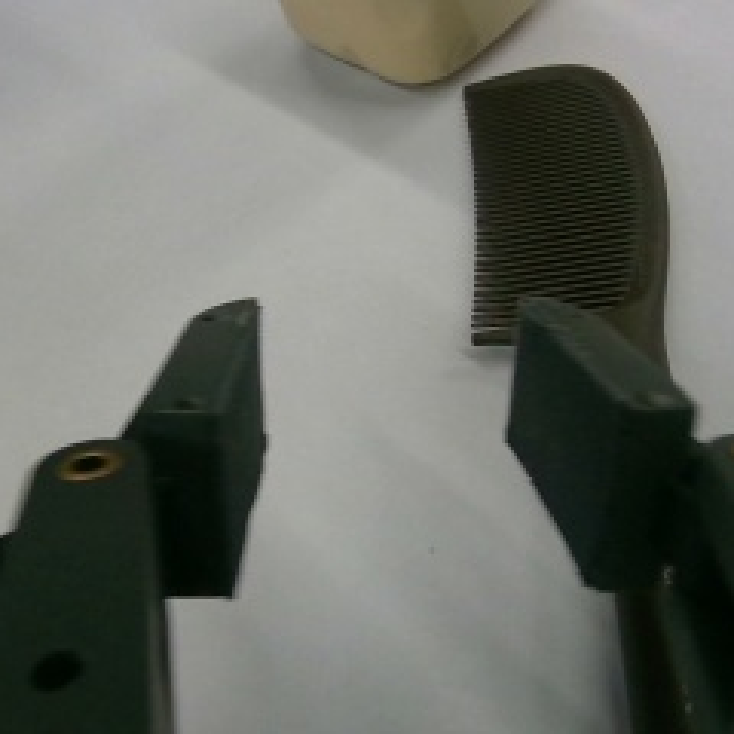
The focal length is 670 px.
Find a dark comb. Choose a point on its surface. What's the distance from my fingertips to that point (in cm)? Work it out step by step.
Where the fingertips would meet: at (393, 405), depth ≈ 11.2 cm
Dark comb: at (570, 191), depth ≈ 18.6 cm
Forward = object depth - fingertip depth = 18.6 - 11.2 = 7.4 cm
Right of the fingertips ≈ 5.5 cm
Down from the fingertips ≈ -5.6 cm
Total distance = sqrt(forward^2 + right^2 + down^2) = sqrt(7.4^2 + 5.5^2 + (-5.6)^2) = 10.8 cm
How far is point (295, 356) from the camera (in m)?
0.19
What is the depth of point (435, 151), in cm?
21.4
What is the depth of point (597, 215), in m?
0.18
